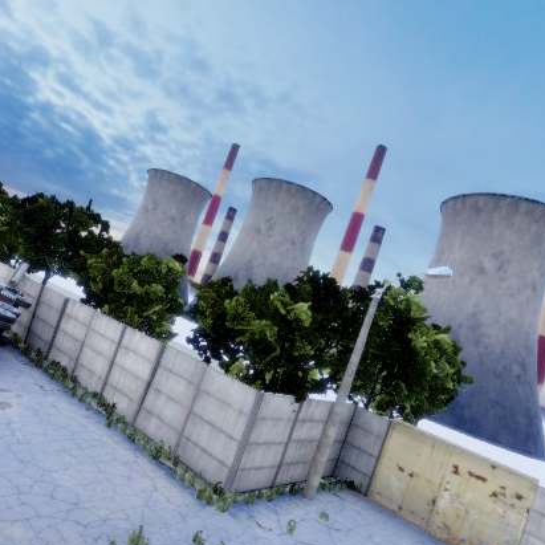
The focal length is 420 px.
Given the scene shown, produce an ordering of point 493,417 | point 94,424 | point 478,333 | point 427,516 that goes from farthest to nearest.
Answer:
point 478,333, point 493,417, point 427,516, point 94,424

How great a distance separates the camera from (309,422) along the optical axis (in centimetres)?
1778

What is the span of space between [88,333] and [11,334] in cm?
772

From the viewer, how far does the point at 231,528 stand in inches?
475

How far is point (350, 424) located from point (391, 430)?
2.02 metres

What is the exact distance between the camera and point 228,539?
11.3 metres

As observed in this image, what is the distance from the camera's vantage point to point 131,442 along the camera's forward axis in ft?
51.1

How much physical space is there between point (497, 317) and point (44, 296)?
7899 cm

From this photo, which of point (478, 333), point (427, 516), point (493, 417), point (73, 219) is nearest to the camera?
point (427, 516)

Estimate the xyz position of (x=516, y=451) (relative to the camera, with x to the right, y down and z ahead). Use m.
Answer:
(39.39, 29.59, 71.59)

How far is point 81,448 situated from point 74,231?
66.4ft

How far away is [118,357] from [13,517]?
10.5 m

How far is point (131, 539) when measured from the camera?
9314 millimetres

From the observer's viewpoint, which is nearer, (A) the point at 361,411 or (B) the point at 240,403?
(B) the point at 240,403

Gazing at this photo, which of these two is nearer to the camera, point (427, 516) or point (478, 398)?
point (427, 516)

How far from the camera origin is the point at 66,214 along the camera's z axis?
109 ft

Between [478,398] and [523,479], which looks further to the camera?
[478,398]

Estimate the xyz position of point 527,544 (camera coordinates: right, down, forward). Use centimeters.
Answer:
(955, 1037, 1642)

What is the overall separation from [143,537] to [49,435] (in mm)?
6141

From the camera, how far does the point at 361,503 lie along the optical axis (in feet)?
61.2

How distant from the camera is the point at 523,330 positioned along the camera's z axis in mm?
81616

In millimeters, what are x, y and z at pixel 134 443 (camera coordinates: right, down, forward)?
(-5343, 6645, 15535)

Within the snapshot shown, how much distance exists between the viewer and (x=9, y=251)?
3671 centimetres
